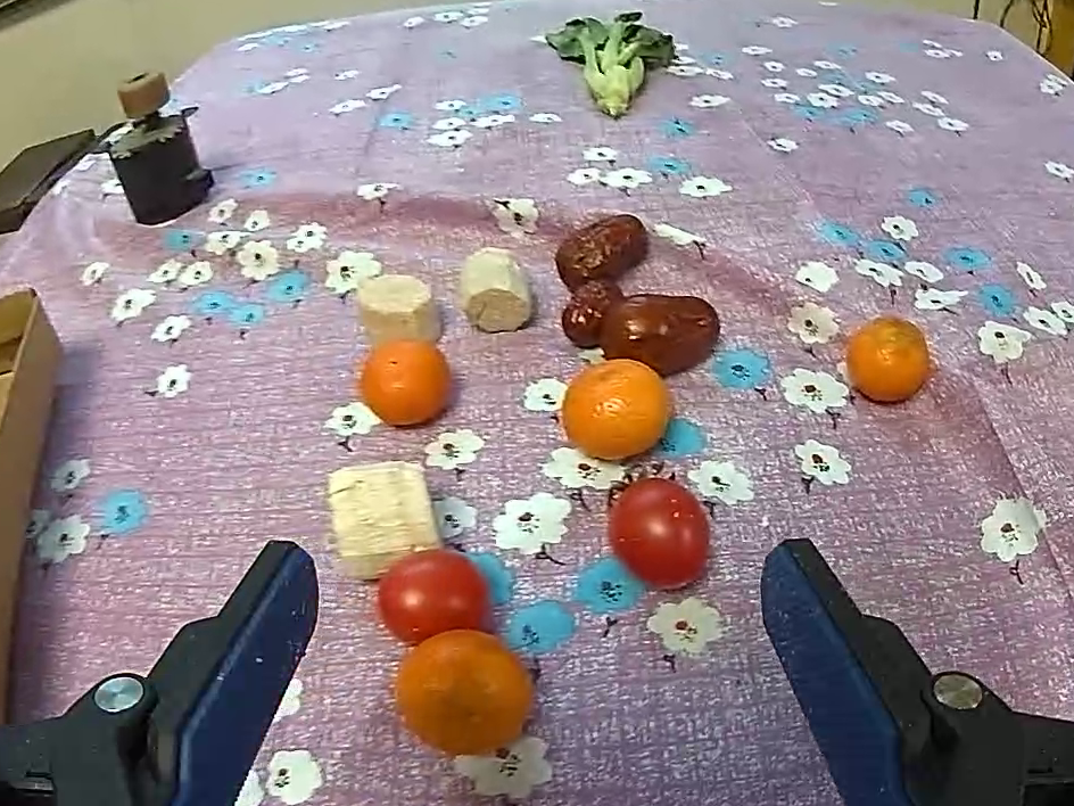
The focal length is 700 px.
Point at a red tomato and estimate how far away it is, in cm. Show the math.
Position in the image: (658, 521)
Edges: (659, 478), (659, 586)
Span in pixels = 586 - 478 = 108 px
Real span: about 3.2 cm
Distance from the camera = focal length * real span / span in pixels = 700 * 3.2 / 108 = 20.7 cm
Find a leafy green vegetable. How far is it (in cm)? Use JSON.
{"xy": [619, 49], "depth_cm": 48.8}
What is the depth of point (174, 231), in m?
0.367
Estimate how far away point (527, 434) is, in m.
0.254
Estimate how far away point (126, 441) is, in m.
0.264
